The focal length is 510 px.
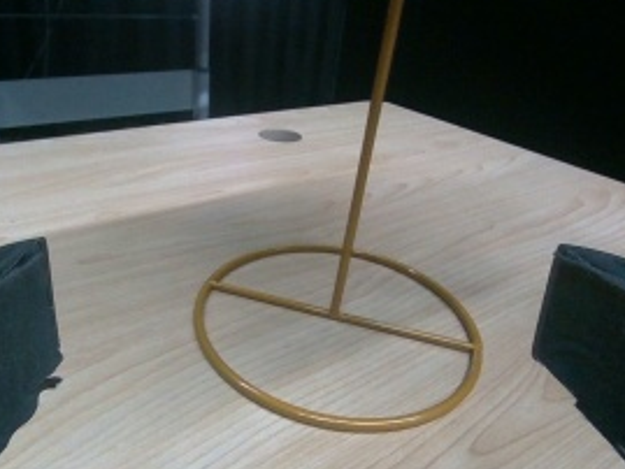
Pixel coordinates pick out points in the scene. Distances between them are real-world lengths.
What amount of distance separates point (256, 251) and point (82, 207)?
14.9 centimetres

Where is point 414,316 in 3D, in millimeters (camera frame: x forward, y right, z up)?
(307, 59, -49)

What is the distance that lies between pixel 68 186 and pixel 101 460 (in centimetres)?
27.9

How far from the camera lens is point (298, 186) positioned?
0.460 metres

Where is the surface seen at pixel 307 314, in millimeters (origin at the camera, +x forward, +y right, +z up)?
(294, -4, -47)

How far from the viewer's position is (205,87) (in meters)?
1.894

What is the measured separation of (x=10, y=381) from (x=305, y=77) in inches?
108.74

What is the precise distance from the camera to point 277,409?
0.740 feet

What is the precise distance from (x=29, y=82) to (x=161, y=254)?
157.3 centimetres

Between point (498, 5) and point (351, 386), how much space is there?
4.798ft

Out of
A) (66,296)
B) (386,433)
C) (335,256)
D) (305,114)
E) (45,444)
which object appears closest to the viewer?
(45,444)

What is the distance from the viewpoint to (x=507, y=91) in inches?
57.28

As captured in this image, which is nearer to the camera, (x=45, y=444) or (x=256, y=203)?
(x=45, y=444)

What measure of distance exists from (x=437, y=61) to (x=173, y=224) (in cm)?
145.1

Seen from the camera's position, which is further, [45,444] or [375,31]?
[375,31]

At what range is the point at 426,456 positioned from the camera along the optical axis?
0.719ft

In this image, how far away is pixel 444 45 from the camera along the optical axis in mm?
1605

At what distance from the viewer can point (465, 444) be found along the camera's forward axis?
8.99 inches

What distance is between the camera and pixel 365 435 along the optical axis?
0.734 feet

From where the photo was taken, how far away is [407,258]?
1.206 feet

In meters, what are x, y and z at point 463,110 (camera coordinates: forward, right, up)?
(1.588, 0.446, 0.372)

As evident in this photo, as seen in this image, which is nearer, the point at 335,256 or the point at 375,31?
the point at 335,256

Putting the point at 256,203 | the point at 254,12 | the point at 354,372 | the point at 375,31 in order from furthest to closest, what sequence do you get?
the point at 254,12
the point at 375,31
the point at 256,203
the point at 354,372
